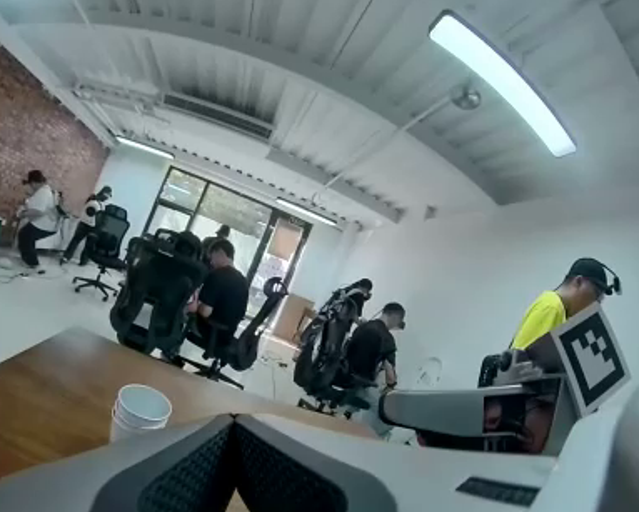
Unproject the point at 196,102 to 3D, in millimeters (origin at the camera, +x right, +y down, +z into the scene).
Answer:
(-1342, -1903, 2563)

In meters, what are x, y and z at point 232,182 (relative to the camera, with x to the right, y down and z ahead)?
(-1.638, -1.490, 4.712)

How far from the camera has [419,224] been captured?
160.26 inches

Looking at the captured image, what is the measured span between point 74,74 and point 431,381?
615.2cm

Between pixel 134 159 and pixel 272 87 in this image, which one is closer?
pixel 272 87

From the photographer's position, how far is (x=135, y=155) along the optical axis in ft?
13.437

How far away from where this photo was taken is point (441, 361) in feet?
8.867

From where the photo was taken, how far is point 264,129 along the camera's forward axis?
113.50 inches

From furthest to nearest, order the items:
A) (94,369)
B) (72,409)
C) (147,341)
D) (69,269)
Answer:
(69,269) → (147,341) → (94,369) → (72,409)

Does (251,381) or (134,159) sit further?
(134,159)

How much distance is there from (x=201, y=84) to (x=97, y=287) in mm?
2976

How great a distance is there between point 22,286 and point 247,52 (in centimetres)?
319.1

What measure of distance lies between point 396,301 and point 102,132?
5.978 metres

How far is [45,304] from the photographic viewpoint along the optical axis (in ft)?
4.713

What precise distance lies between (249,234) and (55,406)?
4683 millimetres

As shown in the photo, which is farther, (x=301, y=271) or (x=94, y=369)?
(x=301, y=271)

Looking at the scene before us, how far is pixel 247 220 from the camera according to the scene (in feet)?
15.656

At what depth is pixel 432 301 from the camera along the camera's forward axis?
322.8 centimetres

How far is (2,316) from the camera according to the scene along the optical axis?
0.889m

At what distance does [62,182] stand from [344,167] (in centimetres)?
480.6

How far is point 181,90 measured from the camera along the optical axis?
2.732 meters

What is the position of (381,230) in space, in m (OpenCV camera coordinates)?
(1.147, -0.465, 4.872)

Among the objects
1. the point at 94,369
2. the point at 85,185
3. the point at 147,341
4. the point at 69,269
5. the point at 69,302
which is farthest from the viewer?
the point at 85,185
